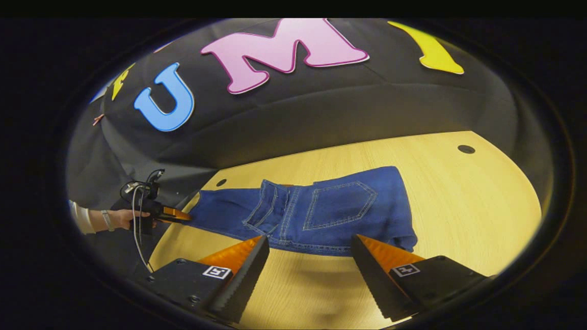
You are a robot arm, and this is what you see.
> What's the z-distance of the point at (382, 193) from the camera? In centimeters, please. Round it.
Approximately 24 cm.
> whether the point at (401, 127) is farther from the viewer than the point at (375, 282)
Yes.
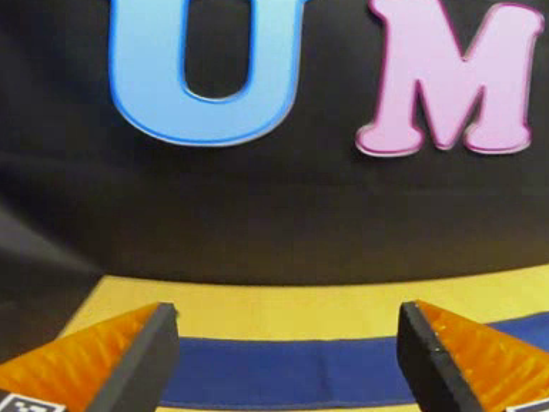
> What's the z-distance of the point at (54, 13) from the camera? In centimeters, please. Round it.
Approximately 55 cm.
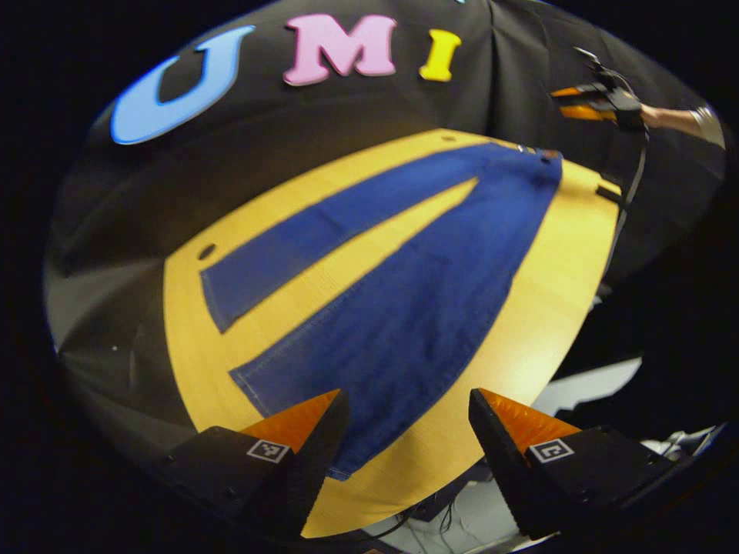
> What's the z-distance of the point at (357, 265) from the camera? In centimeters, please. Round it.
Approximately 33 cm.
